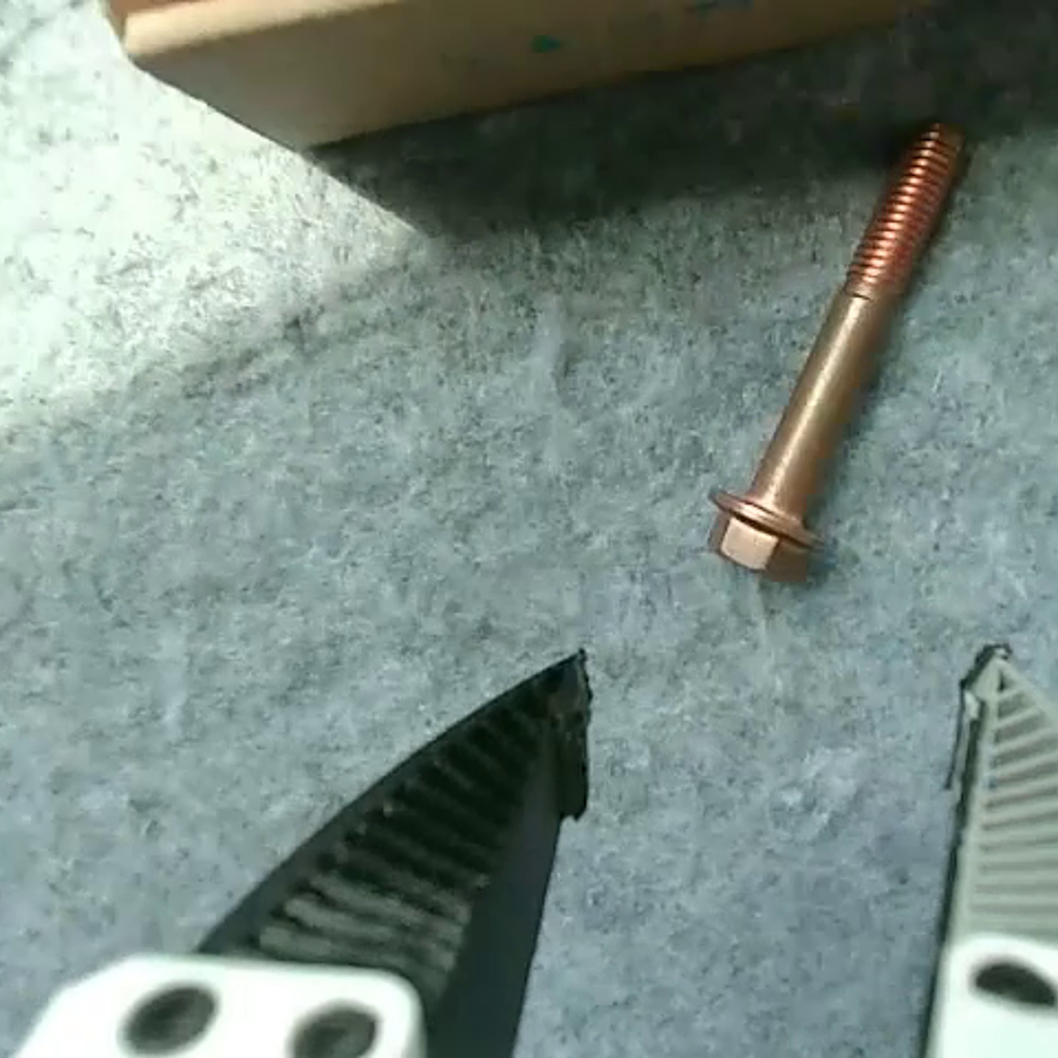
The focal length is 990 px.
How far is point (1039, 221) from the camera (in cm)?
16.1
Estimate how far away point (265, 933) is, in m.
0.083
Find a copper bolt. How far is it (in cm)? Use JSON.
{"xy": [836, 364], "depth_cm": 15.9}
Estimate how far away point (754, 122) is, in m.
0.161
